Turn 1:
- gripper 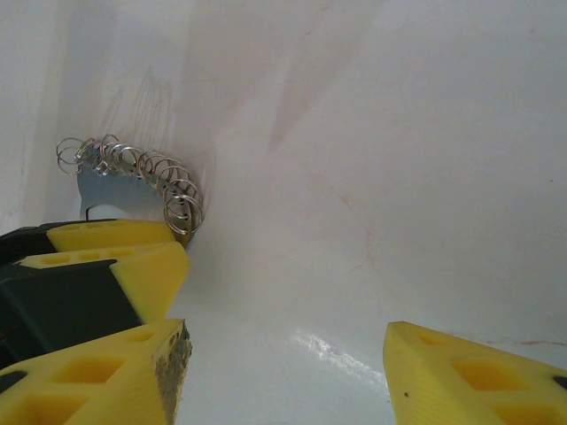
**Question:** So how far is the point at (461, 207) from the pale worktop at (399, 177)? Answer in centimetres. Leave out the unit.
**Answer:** 2.4

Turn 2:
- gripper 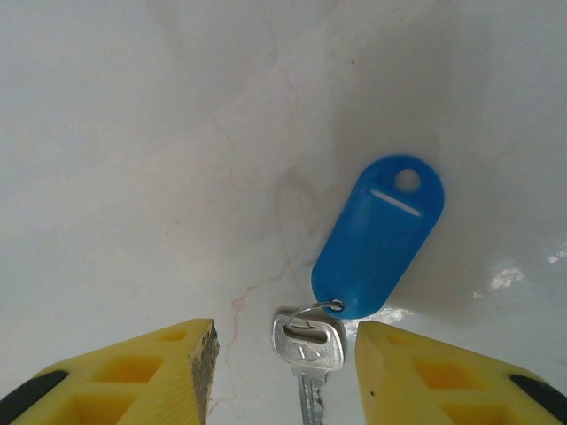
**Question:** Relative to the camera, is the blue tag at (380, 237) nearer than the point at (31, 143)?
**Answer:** Yes.

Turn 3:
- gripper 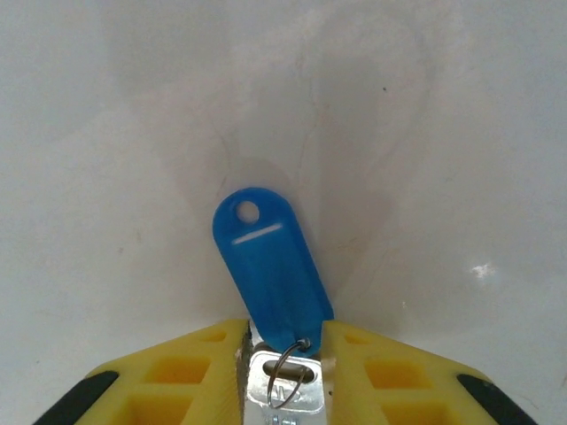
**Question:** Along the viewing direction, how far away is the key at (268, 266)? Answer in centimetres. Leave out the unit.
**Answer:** 9.0

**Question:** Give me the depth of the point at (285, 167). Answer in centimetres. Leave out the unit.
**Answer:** 8.6

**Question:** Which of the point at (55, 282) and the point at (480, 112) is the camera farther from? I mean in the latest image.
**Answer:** point at (55, 282)

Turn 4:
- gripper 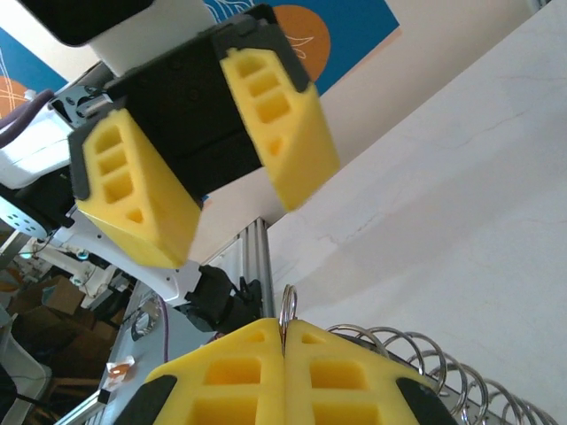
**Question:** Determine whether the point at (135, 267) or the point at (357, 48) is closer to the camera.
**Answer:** point at (135, 267)

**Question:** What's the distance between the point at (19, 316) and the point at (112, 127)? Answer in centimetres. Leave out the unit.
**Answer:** 331.8

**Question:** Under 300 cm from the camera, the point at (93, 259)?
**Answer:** Yes.

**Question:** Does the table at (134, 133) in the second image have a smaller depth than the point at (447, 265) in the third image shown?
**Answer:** No.

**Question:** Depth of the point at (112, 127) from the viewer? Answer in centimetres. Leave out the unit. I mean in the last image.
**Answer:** 12.9

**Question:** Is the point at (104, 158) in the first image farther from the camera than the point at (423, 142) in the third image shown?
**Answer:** Yes.

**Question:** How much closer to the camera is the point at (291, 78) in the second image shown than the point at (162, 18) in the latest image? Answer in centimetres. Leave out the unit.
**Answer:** 5.7

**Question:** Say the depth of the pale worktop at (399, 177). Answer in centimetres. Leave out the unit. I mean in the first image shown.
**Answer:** 13.2

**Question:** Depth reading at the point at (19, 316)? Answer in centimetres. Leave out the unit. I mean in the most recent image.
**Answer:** 266.4

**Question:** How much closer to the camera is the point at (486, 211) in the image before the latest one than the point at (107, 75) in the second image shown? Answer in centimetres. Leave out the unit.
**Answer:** 2.1

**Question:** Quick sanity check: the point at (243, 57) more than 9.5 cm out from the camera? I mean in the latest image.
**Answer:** Yes.

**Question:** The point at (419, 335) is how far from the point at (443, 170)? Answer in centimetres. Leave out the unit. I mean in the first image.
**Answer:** 6.6

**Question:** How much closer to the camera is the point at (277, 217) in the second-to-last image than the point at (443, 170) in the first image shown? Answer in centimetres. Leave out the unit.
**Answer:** 3.6

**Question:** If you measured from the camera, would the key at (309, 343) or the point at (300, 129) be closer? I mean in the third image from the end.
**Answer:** point at (300, 129)

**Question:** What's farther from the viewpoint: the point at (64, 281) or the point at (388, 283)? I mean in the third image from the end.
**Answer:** point at (64, 281)

